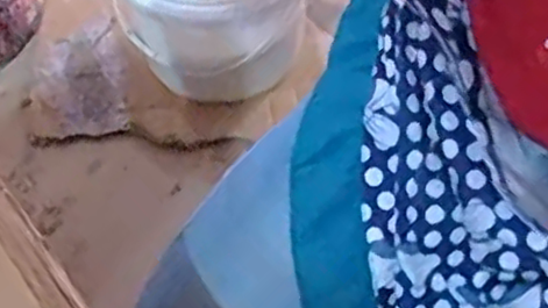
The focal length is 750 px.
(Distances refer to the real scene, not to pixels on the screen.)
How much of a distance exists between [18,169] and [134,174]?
0.128 meters

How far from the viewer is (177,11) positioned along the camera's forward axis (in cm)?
68.4

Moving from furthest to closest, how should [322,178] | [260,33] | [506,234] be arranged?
1. [260,33]
2. [322,178]
3. [506,234]

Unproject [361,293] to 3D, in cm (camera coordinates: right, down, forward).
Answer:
(5.7, 9.1, 51.2)

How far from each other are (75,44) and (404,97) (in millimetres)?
474

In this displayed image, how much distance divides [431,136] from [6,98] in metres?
0.536

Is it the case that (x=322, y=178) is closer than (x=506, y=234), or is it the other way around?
(x=506, y=234)

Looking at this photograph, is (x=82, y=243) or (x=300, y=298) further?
(x=82, y=243)

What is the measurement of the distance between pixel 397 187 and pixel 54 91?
46.8cm

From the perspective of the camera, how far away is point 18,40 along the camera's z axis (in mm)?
857

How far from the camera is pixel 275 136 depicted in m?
0.555

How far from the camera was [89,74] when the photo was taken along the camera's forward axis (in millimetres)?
838

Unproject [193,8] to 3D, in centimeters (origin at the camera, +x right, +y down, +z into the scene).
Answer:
(-7.4, -13.4, 68.1)

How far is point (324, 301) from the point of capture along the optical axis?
508 millimetres

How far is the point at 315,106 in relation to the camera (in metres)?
0.535

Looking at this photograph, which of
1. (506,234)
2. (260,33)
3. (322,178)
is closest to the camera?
(506,234)

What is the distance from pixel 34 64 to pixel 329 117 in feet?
1.522

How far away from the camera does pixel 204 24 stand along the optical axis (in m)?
0.697

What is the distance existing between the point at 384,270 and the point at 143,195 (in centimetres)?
33.8

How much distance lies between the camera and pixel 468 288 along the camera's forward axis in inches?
20.28

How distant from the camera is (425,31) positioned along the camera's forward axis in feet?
1.644

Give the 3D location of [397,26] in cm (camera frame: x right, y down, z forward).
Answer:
(8.5, -8.8, 51.9)
